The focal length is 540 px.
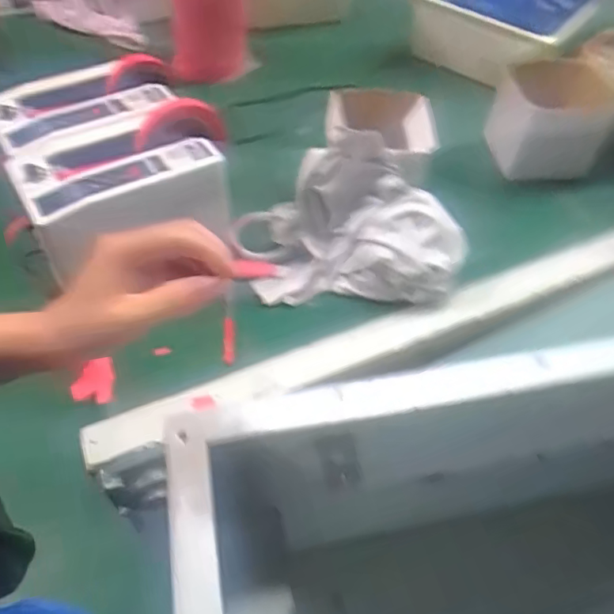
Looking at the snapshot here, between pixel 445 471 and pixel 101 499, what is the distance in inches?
13.75

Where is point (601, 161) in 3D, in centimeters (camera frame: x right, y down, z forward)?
(42.8, -21.1, 77.7)

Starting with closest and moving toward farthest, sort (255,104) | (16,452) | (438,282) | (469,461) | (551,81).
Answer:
(469,461)
(16,452)
(438,282)
(551,81)
(255,104)

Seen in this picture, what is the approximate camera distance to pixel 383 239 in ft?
2.071

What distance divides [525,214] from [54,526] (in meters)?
0.660

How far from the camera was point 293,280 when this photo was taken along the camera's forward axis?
0.660m

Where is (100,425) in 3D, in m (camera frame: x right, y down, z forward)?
(-0.208, 0.119, 0.538)

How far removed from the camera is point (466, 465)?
1.227 ft

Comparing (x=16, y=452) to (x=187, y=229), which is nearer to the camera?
(x=187, y=229)

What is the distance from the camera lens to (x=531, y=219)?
71.3 cm

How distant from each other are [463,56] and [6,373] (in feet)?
3.096

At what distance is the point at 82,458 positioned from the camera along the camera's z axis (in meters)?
0.516

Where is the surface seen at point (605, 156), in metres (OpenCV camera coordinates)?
(0.432, -0.218, 0.773)

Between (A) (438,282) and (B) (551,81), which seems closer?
(A) (438,282)

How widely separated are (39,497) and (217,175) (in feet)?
1.391

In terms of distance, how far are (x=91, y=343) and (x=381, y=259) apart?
1.308 feet

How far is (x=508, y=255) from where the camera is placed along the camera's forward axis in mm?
732

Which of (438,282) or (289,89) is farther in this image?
(289,89)

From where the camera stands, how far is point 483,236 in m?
0.730

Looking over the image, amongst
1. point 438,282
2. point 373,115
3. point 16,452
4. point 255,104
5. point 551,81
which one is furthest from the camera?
point 255,104

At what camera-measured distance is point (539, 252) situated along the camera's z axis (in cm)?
72.2

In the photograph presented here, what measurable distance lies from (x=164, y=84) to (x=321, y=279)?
1.046ft

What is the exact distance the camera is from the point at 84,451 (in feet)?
1.709
